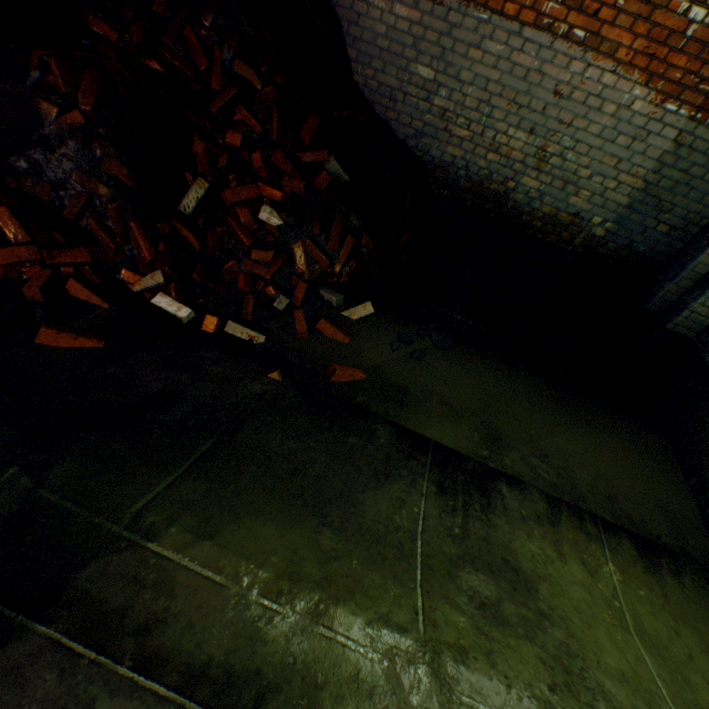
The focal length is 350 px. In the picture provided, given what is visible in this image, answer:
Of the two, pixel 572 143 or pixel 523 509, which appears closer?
pixel 523 509

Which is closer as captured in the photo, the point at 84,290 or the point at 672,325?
the point at 84,290

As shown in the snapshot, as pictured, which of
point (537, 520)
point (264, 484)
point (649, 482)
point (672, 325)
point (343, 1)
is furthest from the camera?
point (672, 325)

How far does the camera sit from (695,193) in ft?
12.0

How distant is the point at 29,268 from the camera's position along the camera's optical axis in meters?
2.50

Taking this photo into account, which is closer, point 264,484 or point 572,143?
point 264,484

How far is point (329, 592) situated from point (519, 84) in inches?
181

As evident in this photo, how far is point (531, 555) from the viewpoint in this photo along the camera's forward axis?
209cm

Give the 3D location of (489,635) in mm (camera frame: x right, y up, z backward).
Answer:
(592, -1235, -1560)

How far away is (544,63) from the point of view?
3406mm

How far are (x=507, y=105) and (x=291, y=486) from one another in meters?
4.22

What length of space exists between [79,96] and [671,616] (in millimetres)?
4947

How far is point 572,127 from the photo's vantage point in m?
3.64

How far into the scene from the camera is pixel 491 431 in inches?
115

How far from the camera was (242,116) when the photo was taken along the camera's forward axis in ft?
10.1

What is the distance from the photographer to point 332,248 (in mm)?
3475

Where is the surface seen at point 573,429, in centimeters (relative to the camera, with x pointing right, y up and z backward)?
(198, -68, -321)

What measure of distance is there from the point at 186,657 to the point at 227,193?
122 inches

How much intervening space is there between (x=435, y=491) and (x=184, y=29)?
13.4ft

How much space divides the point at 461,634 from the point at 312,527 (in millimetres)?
772

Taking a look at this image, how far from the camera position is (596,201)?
3.96 meters

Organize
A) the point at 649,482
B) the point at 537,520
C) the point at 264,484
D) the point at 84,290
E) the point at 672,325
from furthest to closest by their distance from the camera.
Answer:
the point at 672,325 → the point at 649,482 → the point at 84,290 → the point at 537,520 → the point at 264,484

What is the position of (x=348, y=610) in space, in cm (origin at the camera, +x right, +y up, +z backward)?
(-2, -101, -139)
